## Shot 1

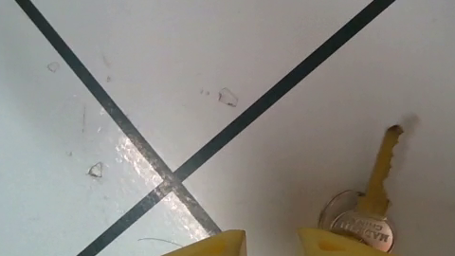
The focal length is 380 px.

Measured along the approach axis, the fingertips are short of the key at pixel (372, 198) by 16 mm.
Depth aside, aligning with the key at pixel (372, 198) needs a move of 29 mm right and 2 mm up.
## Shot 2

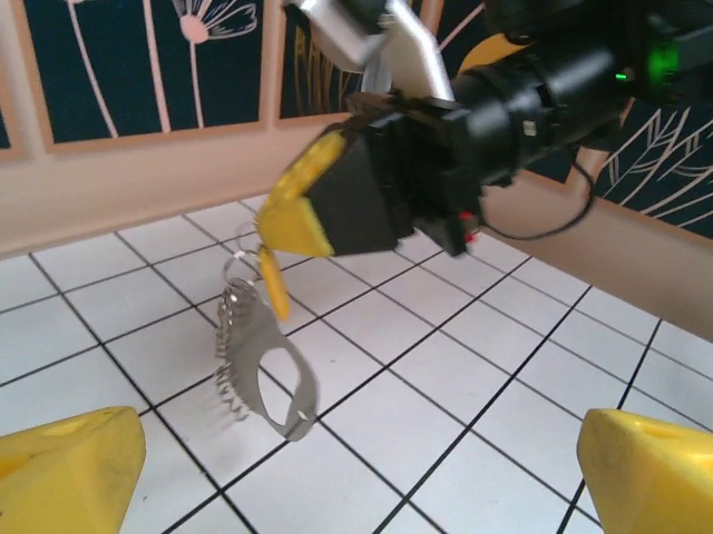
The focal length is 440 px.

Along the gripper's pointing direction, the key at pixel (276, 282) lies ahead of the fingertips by 140 mm.
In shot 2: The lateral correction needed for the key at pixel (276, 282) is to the left.
